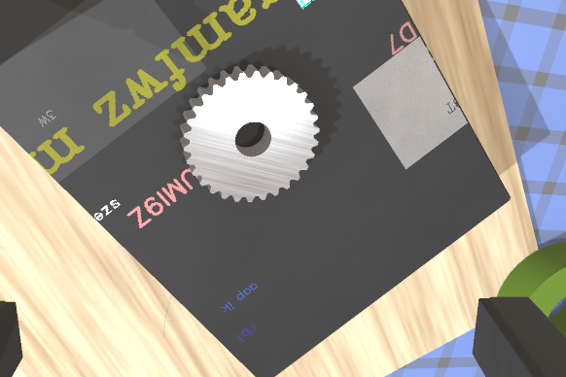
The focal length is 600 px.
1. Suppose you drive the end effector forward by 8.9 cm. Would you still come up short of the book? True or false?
true
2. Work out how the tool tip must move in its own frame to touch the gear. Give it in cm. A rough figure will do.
0 cm to the left / 1 cm up / 11 cm forward
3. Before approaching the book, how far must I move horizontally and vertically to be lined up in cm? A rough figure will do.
2 cm to the left / 5 cm up
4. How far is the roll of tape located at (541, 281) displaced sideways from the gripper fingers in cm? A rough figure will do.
15 cm to the right
